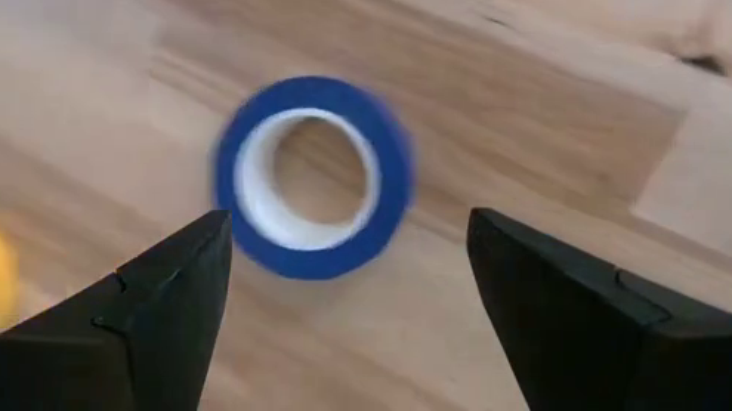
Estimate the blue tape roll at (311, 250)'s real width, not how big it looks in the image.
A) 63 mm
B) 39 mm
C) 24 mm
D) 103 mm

A

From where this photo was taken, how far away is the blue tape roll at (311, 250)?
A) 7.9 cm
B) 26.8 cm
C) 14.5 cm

C

